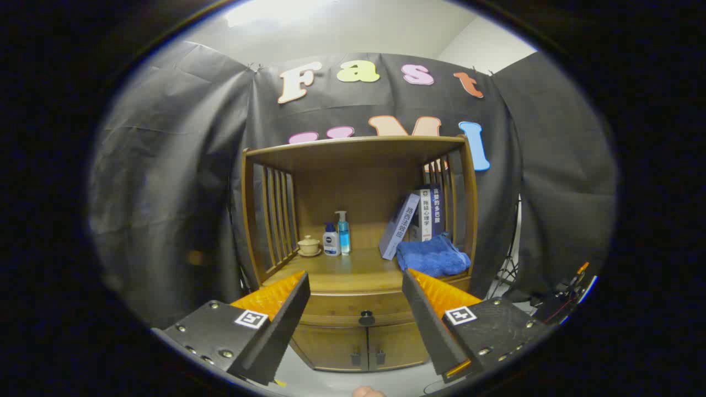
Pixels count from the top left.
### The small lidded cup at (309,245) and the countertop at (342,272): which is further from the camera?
The small lidded cup

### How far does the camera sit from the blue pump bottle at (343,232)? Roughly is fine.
Approximately 65 centimeters

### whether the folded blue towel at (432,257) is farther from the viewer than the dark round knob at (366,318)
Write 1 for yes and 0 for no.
1

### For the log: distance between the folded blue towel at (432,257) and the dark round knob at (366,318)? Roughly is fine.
Approximately 23 centimeters

